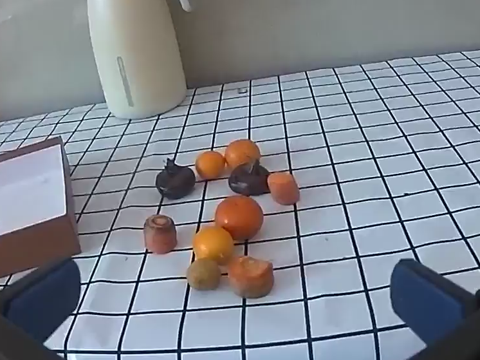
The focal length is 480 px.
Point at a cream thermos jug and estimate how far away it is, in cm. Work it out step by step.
Pixel: (129, 17)
Edge pixels: (90, 34), (172, 23)
Span in pixels = √((172 - 90)² + (34 - 23)²) = 83 px
Actual span ≈ 12.8 cm
Distance = focal length · actual span / span in pixels = 480 · 12.8 / 83 = 74.0 cm
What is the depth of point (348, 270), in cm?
37.1
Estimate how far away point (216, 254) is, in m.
0.390
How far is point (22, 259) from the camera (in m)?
0.429
